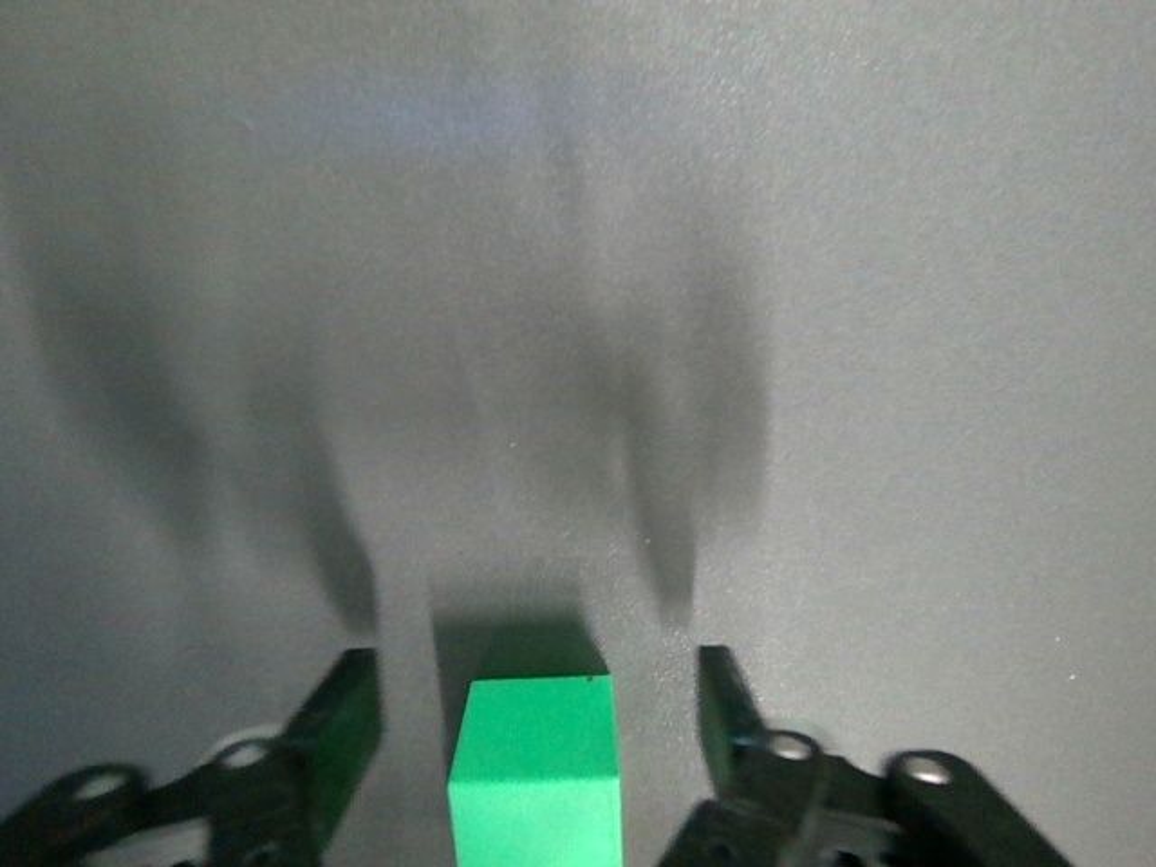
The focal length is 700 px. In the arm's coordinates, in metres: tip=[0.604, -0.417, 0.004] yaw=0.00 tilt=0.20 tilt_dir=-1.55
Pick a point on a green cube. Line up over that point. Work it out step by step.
Green cube: at (535, 768)
Where the gripper would land: (539, 705)
Gap right in the picture ~ 0.000 m
Gap up in the picture ~ 0.001 m
Picture right, in the arm's axes = (cos(yaw), sin(yaw)) = (cos(0.00), sin(0.00)) = (1.000, 0.000)
Picture up, in the arm's axes = (-sin(yaw), cos(yaw)) = (0.000, 1.000)
Move = gap right * picture right + gap up * picture up = 0.000 * (1.000, 0.000) + 0.001 * (0.000, 1.000) = (0.000, 0.001) m
Target = tip + move = (0.604, -0.417) + (0.000, 0.001) = (0.604, -0.416) m
Length of the move = sqrt(0.000**2 + 0.001**2) = 0.001 m
Lined up to begin with (within 0.02 m)? 0.001 < 0.02, so yes
